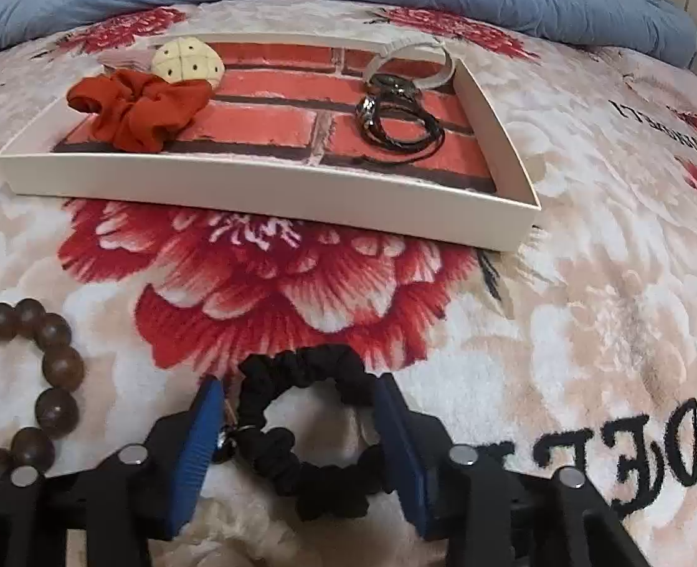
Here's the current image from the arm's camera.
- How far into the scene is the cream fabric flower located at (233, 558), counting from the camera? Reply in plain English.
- The cream fabric flower located at (233, 558) appears at a camera distance of 9.4 centimetres.
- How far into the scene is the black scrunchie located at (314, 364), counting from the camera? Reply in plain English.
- The black scrunchie located at (314, 364) appears at a camera distance of 13.4 centimetres.
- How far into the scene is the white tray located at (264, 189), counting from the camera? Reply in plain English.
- The white tray located at (264, 189) appears at a camera distance of 17.9 centimetres.
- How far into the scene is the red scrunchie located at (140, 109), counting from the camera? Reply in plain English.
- The red scrunchie located at (140, 109) appears at a camera distance of 19.0 centimetres.
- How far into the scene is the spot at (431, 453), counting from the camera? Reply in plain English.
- The spot at (431, 453) appears at a camera distance of 7.8 centimetres.
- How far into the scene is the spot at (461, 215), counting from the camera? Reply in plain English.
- The spot at (461, 215) appears at a camera distance of 18.1 centimetres.
